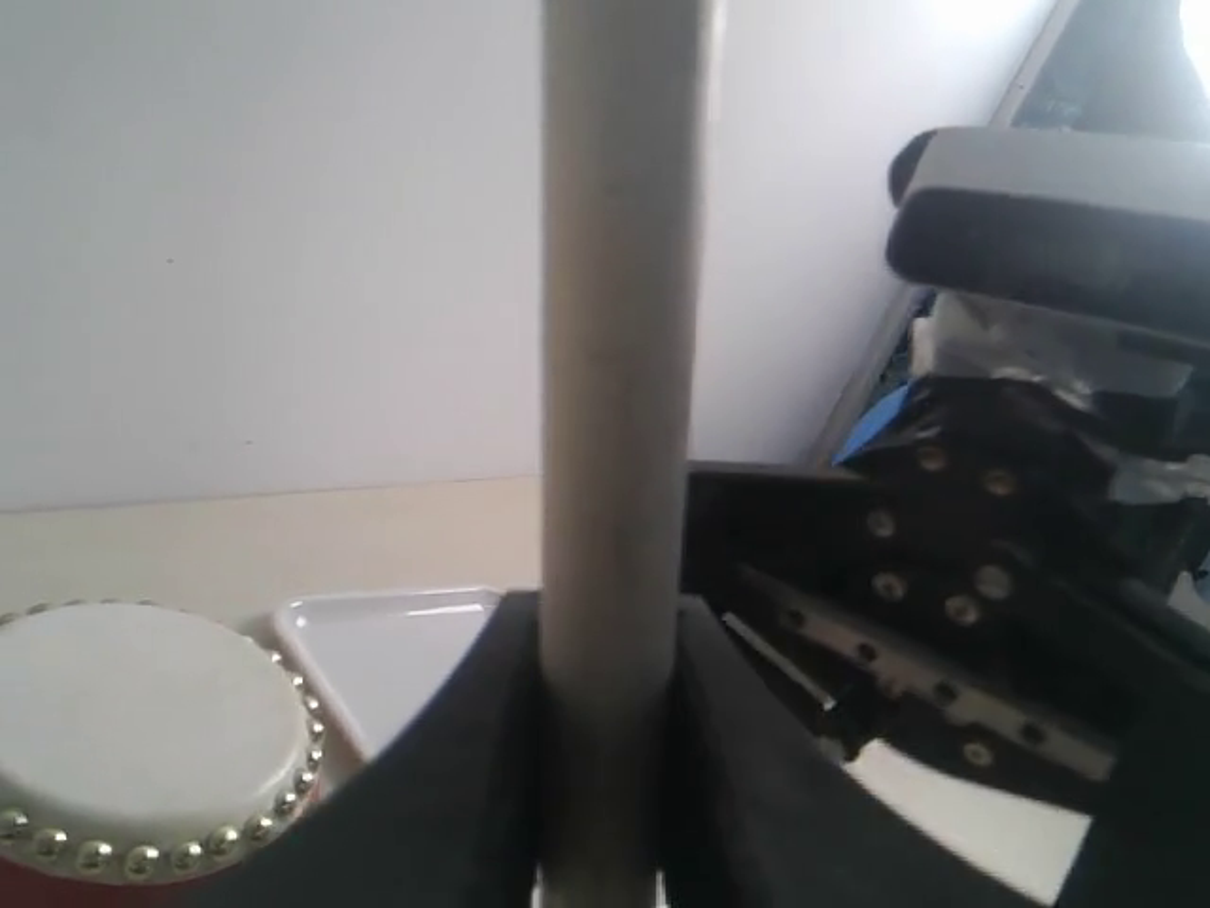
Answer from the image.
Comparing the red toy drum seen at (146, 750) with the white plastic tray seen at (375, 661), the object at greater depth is the white plastic tray.
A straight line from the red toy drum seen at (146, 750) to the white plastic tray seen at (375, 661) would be 0.275 meters long.
